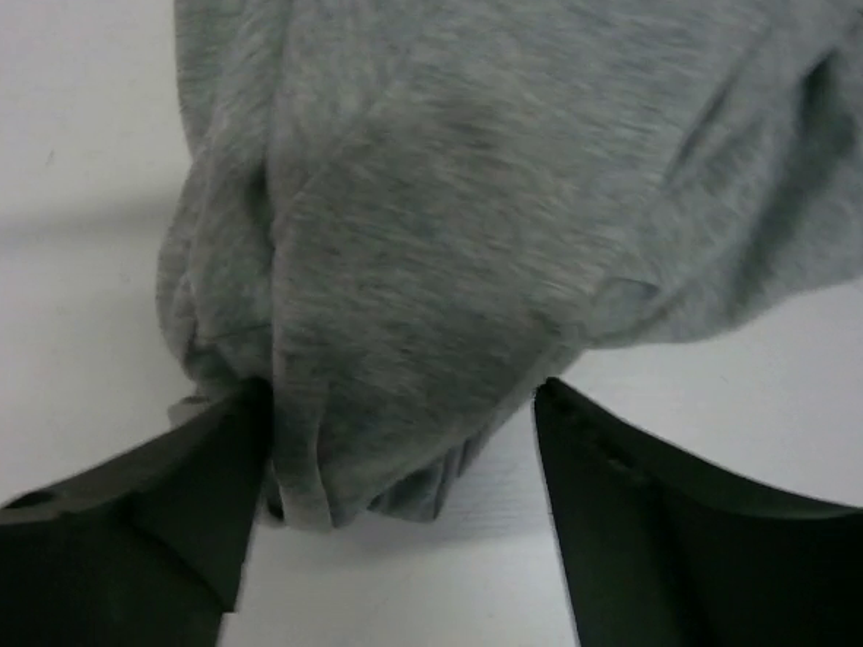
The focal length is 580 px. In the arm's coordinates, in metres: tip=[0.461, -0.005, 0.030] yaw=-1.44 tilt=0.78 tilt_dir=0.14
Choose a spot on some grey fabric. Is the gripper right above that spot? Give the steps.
Grey fabric: pixel (484, 164)
Spot straight below the gripper: (401, 390)
Error right in the picture ≈ 0.019 m
Error up in the picture ≈ 0.055 m
Picture right, in the arm's axes = (cos(yaw), sin(yaw)) = (cos(-1.44), sin(-1.44)) = (0.130, -0.991)
Picture up, in the arm's axes = (-sin(yaw), cos(yaw)) = (0.991, 0.130)
Move = error right × picture right + error up × picture up = 0.019 × (0.130, -0.991) + 0.055 × (0.991, 0.130) = (0.057, -0.012) m
Goal = tip + move = (0.461, -0.005) + (0.057, -0.012) = (0.518, -0.017) m
Distance to move = √(0.057² + (-0.012)²) = 0.058 m
Lined up (within 0.02 m)? 0.058 ≥ 0.02, so no
